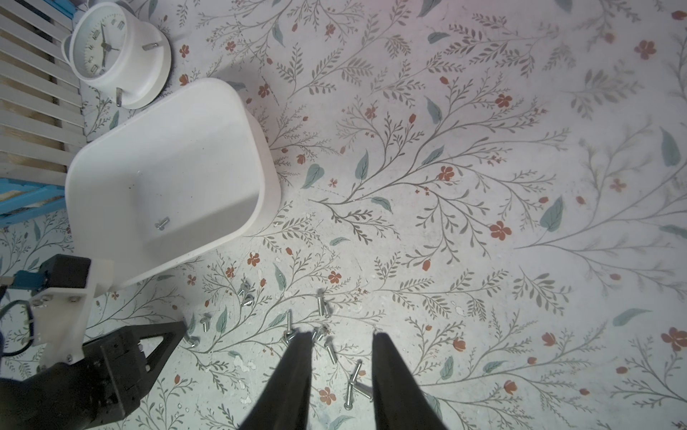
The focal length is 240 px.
Between the surface at (443, 361) and the screw at pixel (191, 339), what's closest to the camera?
The surface at (443, 361).
Quick one: the surface at (266, 393) or the surface at (174, 138), which is farther out from the camera?
The surface at (174, 138).
Any idea how far the surface at (266, 393) is from the screw at pixel (191, 339)?
323 millimeters.
What's the range from the camera to the surface at (269, 236)?
299 millimeters.
Quick one: the surface at (210, 390) or the surface at (412, 249), which is farther out from the camera?
The surface at (210, 390).
Give the depth of the surface at (307, 260) relative to the camera.
287 millimeters.
Between the surface at (269, 236) and the surface at (174, 138), how far is it?
175 millimeters.
